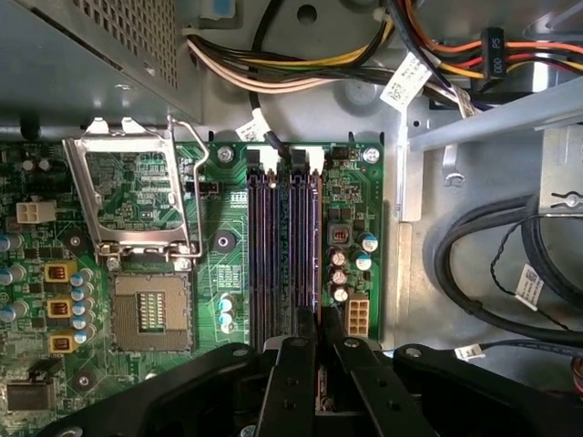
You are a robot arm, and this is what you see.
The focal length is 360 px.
Operator: The spot at (471,186): more than 10 centimeters from the lens or not? Reply YES or NO.
Robot: YES.
Operator: Report the depth value at the spot at (502,210). I need it in centimeters.
Robot: 18.6 centimeters.
Operator: What's the depth of the spot at (477,358) in this frame? I need it in centimeters.
Robot: 20.2 centimeters.
Operator: What's farther from the viewpoint: the spot at (233,132) or the spot at (456,66)?
Robot: The spot at (233,132).
Operator: Depth of the spot at (255,87) from the viewer? I need it in centimeters.
Robot: 16.9 centimeters.
Operator: Could you estimate how far the spot at (18,193) is from the camera? I need it in centimeters.
Robot: 17.5 centimeters.
